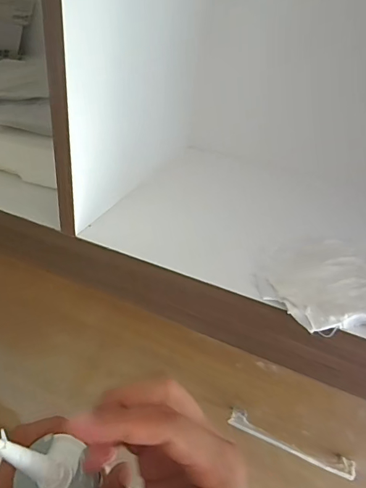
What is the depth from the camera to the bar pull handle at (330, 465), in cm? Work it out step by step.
Opposite edges: (230, 416), (355, 473)
Physical size parallel to the image plane ≈ 21.4 cm
Size in the image = √((355 − 230)² + (473 − 416)²) = 137 px
Focal length ≈ 400 px
Distance = focal length × physical size / size in the image = 400 × 21.4 / 137 = 62.5 cm
